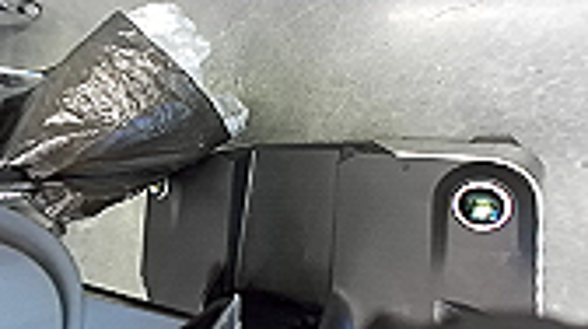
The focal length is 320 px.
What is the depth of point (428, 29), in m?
0.616
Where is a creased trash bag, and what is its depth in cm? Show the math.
Pixel: (120, 124)
Edge pixels: (36, 199), (181, 67)
Size in pixels = √((181 - 36)² + (199 - 67)²) = 196 px
Physical size ≈ 27.2 cm
Depth = focal length · physical size / size in pixels = 320 · 27.2 / 196 = 44.4 cm
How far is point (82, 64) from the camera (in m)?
0.421
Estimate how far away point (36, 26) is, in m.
1.378
